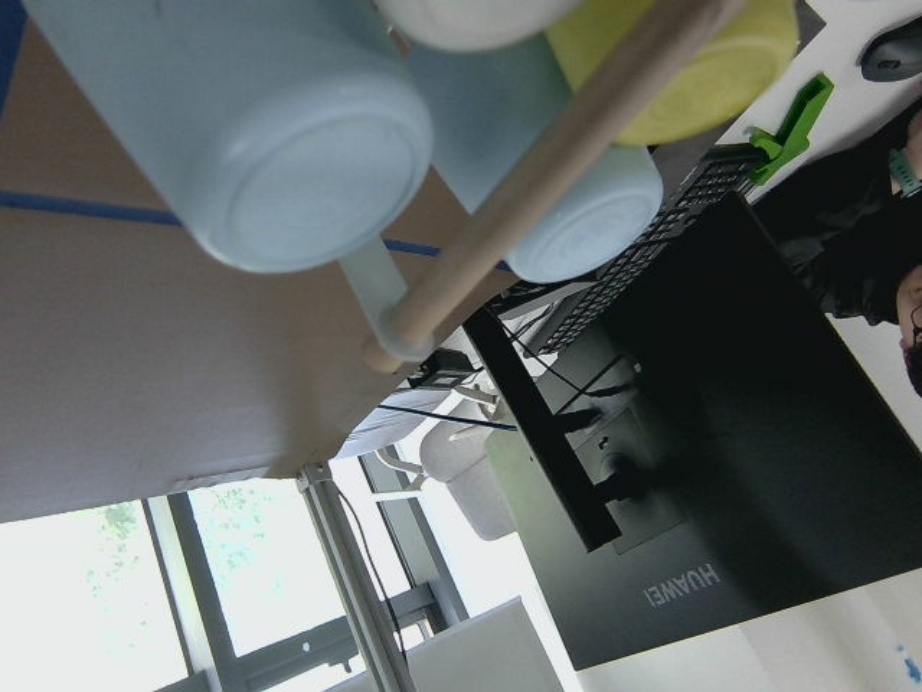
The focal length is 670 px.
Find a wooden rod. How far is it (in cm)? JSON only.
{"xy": [670, 35], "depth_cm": 13.3}
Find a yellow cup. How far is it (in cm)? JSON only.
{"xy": [746, 56], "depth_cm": 16.8}
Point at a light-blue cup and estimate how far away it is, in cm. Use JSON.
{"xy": [494, 100], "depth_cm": 20.4}
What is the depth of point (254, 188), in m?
0.135
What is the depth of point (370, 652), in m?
0.692
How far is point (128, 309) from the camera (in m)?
0.407
